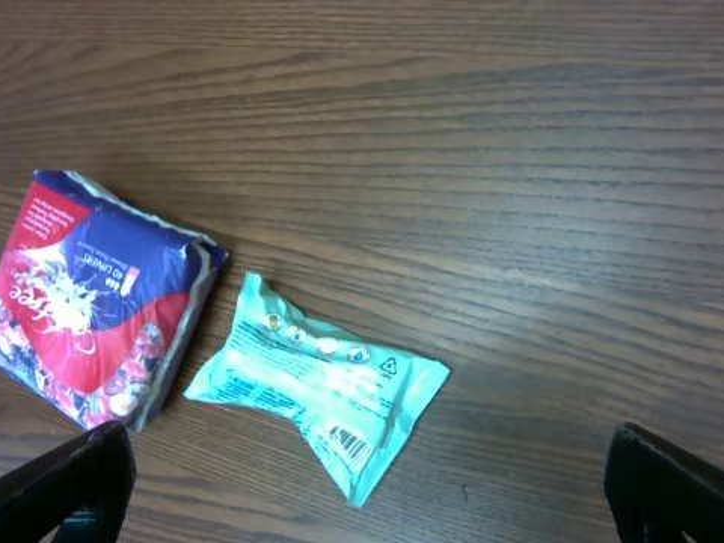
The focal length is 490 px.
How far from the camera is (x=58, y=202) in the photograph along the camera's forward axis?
0.956ft

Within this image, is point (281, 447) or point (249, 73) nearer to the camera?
point (281, 447)

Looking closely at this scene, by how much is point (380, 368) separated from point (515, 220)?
0.109 m

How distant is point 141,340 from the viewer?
0.267 metres

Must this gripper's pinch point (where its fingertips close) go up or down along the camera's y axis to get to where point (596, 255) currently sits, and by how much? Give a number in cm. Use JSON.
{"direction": "up", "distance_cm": 4.3}

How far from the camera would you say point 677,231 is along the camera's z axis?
245 mm

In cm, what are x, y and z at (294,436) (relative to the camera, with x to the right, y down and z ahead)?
(-4.0, 9.9, 29.4)

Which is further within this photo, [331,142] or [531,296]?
[331,142]

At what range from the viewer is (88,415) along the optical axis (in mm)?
277

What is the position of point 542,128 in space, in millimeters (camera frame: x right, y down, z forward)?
(100, -79, 270)

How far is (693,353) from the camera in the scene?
0.237 meters

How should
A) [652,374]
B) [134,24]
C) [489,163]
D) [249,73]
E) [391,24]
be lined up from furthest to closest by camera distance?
[134,24], [249,73], [391,24], [489,163], [652,374]

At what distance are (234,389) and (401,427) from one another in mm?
99

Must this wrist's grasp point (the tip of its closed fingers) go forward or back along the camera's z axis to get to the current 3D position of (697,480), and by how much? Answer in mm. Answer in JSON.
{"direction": "back", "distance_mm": 26}

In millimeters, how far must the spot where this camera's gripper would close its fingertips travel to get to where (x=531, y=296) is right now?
192

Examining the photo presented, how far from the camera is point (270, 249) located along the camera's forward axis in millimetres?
312

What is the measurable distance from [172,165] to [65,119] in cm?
11.2

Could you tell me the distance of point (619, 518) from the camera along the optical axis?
0.295 feet

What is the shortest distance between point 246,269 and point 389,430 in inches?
5.33

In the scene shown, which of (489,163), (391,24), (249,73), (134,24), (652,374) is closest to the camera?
(652,374)

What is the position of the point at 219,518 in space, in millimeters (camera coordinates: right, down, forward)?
(-89, 153, 304)

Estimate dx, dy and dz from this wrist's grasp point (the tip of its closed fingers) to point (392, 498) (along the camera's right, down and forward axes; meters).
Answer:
(0.017, 0.093, 0.178)

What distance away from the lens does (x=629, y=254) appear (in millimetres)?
250

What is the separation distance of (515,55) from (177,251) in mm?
220

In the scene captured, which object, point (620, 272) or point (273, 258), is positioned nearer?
point (620, 272)

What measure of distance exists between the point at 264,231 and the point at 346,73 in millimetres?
113

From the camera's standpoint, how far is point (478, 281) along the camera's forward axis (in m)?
0.272
